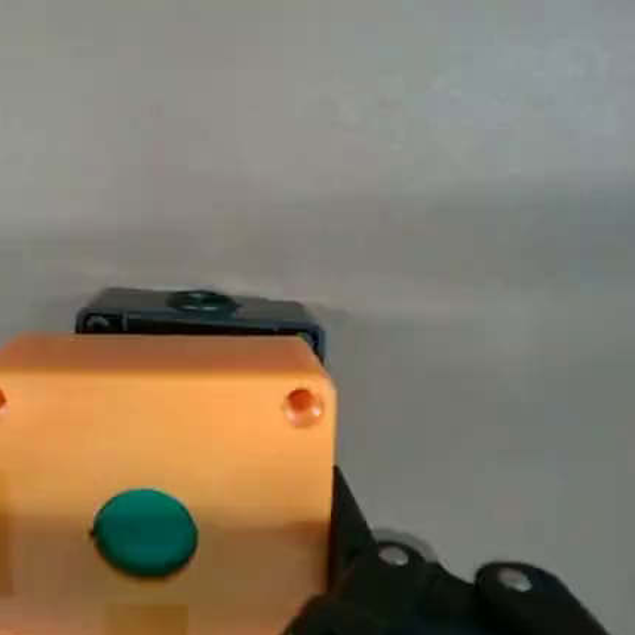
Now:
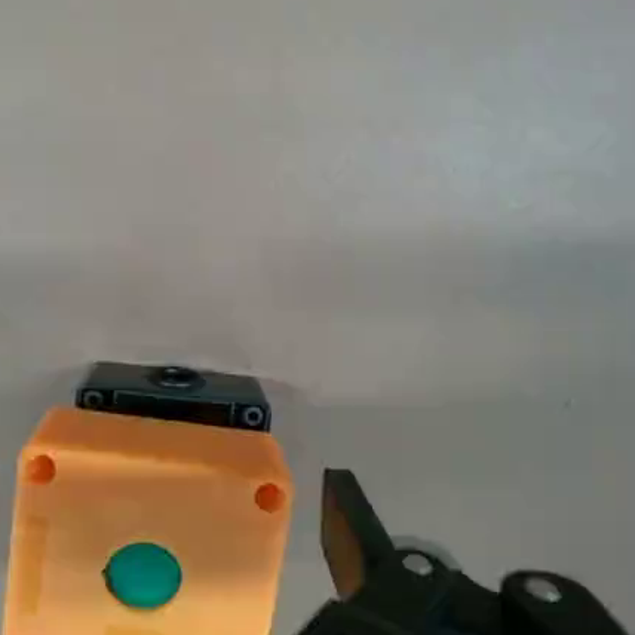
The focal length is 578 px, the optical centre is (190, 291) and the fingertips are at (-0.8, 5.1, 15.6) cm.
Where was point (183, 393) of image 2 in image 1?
[211, 317]
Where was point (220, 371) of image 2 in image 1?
[257, 296]
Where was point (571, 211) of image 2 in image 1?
out of view
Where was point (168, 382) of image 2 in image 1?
[192, 305]
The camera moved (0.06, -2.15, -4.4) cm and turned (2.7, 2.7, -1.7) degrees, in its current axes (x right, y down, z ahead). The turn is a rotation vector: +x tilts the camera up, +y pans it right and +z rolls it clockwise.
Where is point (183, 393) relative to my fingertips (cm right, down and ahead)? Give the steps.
In image 1: (211, 317)
Lens distortion: small
Without the rotation = (211, 317) rotated by (-2.7, -2.7, 1.7) degrees = (183, 345)
Disparity in y = 345 - 393 = -48 px
Pixels from centre = 345 - 291 = 54 px
Depth = (focal length × move down - pixels from centre × move ahead) / disparity = (578 × (-2.15) - 54 × (-4.4)) / (-48) = (-1242.7 - (-237.6)) / (-48) = -1005.1 / (-48) = 20.9 cm
Right of the camera = (x - centre x) × depth / focal length = (183 - 190) × 20.9 / 578 = -0.3 cm
Down from the camera = (y - centre y) × depth / focal length = (393 - 291) × 20.9 / 578 = 3.7 cm
From the fingertips = (right, down, depth) - fingertips = (-0.3, 3.7, 20.9) - (-0.8, 5.1, 15.6) = (0.5, -1.4, 5.3) cm
Between the fingers? no
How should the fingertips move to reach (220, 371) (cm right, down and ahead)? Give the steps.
In image 1: (257, 296)
Lens distortion: small
Without the rotation = (257, 296) rotated by (-2.7, -2.7, 1.7) degrees = (229, 325)
Disparity in y = 325 - 371 = -46 px
Pixels from centre = 325 - 291 = 34 px
Depth = (focal length × move down - pixels from centre × move ahead) / disparity = (578 × (-2.15) - 34 × (-4.4)) / (-46) = (-1242.7 - (-149.6)) / (-46) = -1093.1 / (-46) = 23.8 cm
Right of the camera = (x - centre x) × depth / focal length = (220 - 190) × 23.8 / 578 = 1.2 cm
Down from the camera = (y - centre y) × depth / focal length = (371 - 291) × 23.8 / 578 = 3.3 cm
From the fingertips = (right, down, depth) - fingertips = (1.2, 3.3, 23.8) - (-0.8, 5.1, 15.6) = (2.0, -1.8, 8.2) cm
Between the fingers? no
